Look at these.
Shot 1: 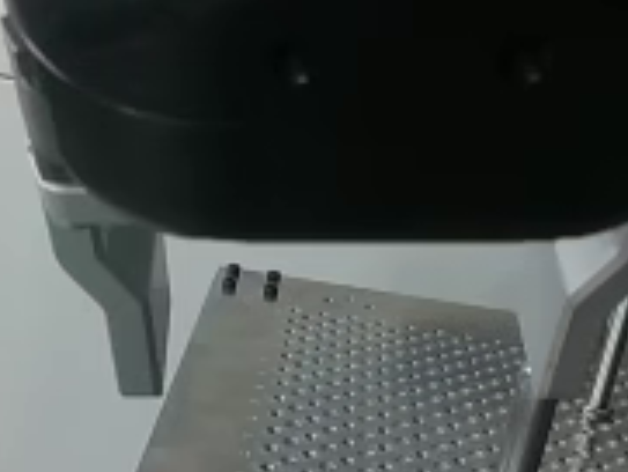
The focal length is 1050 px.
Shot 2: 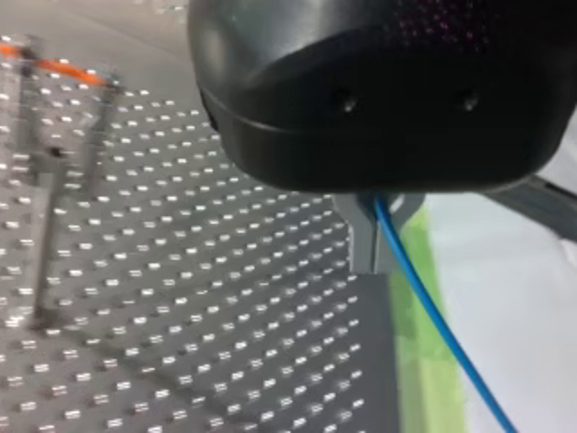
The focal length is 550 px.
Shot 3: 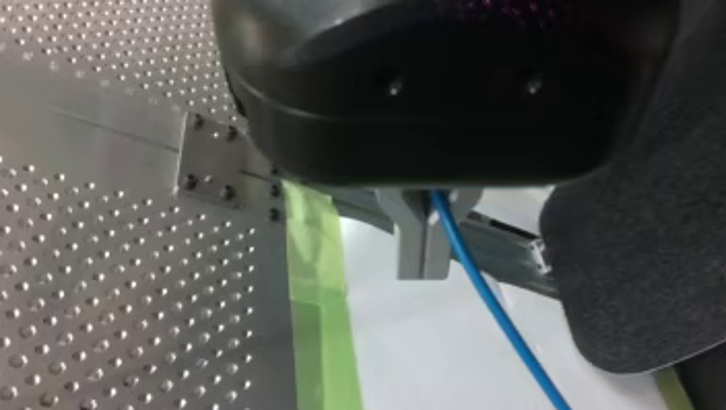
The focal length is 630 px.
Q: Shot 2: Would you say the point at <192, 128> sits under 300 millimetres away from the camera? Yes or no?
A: No.
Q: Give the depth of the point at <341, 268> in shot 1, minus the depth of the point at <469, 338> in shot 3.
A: 712 millimetres.
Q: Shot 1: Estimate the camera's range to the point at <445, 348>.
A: 702 millimetres.
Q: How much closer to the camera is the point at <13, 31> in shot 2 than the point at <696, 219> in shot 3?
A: 137 millimetres.
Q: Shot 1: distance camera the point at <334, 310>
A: 735 millimetres.
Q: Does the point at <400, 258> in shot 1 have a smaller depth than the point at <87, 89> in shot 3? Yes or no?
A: No.
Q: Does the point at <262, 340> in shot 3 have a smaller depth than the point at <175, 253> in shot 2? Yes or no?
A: No.
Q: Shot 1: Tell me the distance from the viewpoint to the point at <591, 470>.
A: 571 millimetres.
